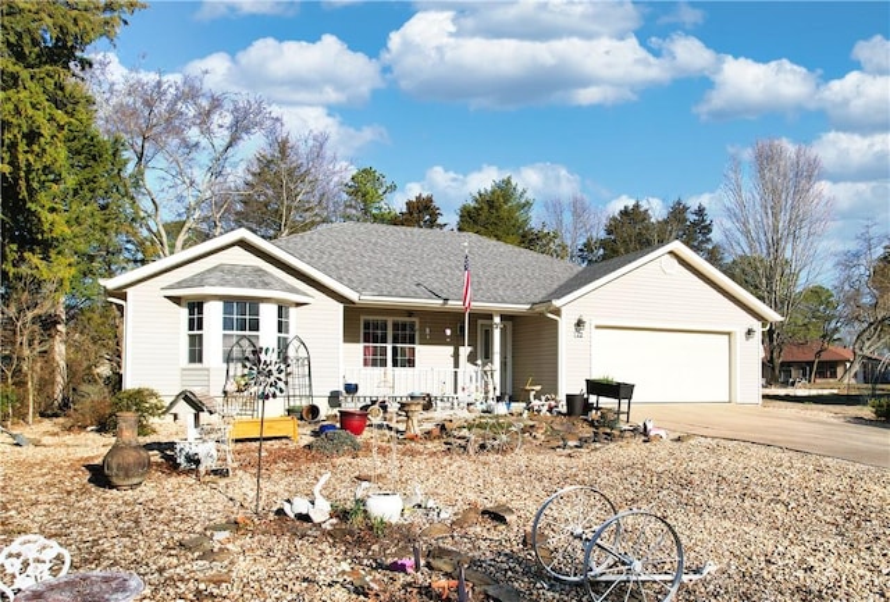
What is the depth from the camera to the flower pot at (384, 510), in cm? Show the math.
Opposite edges: (364, 507), (403, 507)
Physical size across the line of sight ≈ 37.6 cm
Size in the image = 403 - 364 = 39 px
Focal length ≈ 710 px
Depth = focal length · physical size / size in the image = 710 · 37.6 / 39 = 684.5 cm
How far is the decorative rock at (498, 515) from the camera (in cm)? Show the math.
Opposite edges: (483, 508), (513, 521)
Physical size across the line of sight ≈ 33.3 cm
Size in the image = √((513 - 483)² + (521 - 508)²) = 33 px
Depth = focal length · physical size / size in the image = 710 · 33.3 / 33 = 716.5 cm
